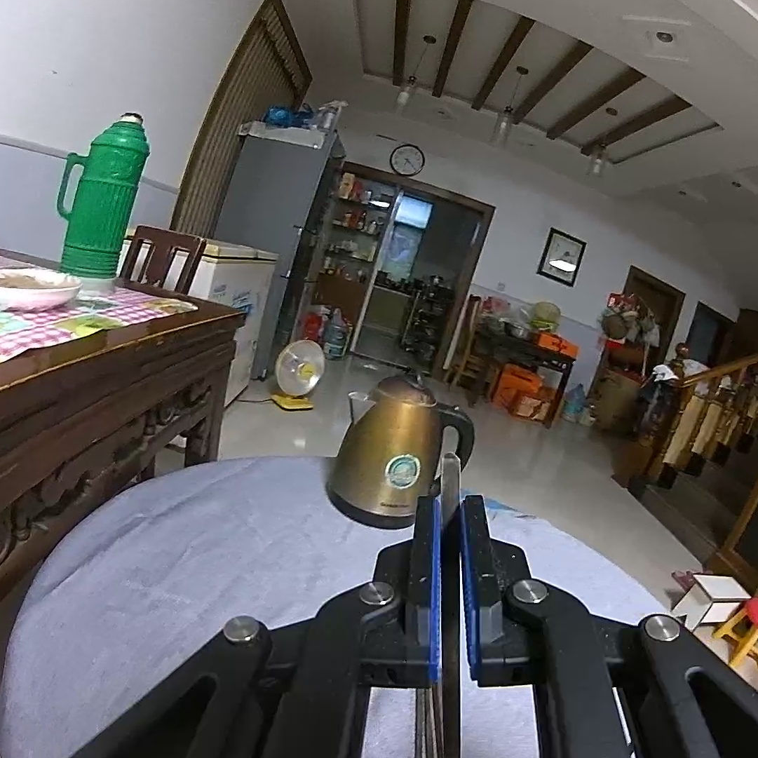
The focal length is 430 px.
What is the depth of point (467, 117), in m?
3.603
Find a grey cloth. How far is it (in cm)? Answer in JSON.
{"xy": [203, 545], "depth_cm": 44.2}
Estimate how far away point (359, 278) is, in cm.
452.5
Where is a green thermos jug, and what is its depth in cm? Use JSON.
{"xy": [98, 219], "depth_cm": 52.1}
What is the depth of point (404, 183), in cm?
421.5
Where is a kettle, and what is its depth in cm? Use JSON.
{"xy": [386, 462], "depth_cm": 60.5}
